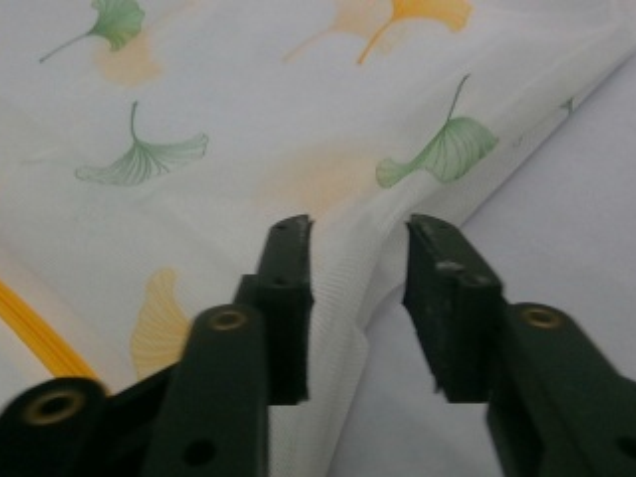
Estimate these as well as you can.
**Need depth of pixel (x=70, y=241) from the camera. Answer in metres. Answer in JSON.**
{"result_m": 0.188}

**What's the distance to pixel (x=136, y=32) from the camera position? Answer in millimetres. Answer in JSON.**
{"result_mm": 240}

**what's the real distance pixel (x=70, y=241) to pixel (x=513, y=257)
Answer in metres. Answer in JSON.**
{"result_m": 0.179}

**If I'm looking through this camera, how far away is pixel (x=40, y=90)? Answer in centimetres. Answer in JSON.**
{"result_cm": 23.6}

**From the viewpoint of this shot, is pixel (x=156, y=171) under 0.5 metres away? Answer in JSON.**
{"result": true}

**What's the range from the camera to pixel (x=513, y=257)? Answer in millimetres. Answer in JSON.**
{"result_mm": 149}

